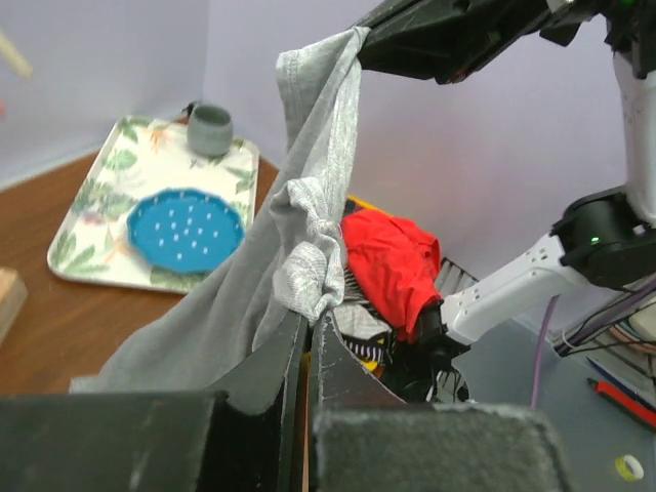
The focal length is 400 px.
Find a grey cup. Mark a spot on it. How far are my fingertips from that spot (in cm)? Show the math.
Where the fingertips would meet: at (312, 315), depth ~ 14.8 cm
Grey cup: at (210, 128), depth ~ 81.9 cm
Ahead = object depth - fingertip depth = 81.9 - 14.8 = 67.1 cm
Right of the fingertips ~ -24.7 cm
Down from the fingertips ~ -27.3 cm
Total distance = sqrt(ahead**2 + right**2 + down**2) = sqrt(67.1**2 + (-24.7)**2 + (-27.3)**2) = 76.5 cm
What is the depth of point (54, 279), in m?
0.599
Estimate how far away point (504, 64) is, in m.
0.649
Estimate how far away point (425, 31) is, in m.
0.234
